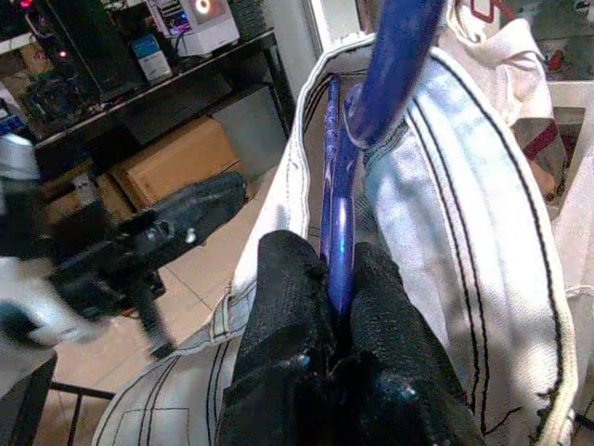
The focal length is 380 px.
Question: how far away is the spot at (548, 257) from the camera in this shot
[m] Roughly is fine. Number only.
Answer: 0.09

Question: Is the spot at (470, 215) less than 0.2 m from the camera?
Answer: yes

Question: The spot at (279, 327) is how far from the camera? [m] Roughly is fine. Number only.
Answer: 0.06

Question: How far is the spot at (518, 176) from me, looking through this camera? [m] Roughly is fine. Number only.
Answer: 0.10

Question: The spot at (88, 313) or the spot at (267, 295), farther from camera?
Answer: spot at (88, 313)

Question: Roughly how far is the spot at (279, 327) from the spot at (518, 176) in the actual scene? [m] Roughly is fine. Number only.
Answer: 0.08

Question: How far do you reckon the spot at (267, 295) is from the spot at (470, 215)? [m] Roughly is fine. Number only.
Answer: 0.07

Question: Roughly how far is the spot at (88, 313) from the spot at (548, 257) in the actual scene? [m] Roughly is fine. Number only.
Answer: 0.21

